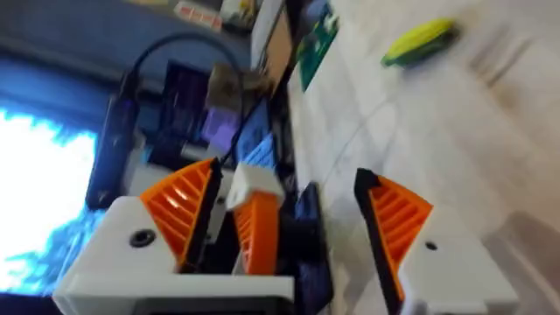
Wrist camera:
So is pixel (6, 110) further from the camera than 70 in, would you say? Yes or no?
yes
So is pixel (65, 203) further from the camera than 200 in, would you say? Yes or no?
no
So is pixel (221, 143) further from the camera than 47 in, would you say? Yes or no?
yes
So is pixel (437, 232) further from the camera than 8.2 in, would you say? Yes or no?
no
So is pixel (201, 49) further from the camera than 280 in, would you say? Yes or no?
no
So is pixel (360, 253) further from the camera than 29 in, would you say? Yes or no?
no
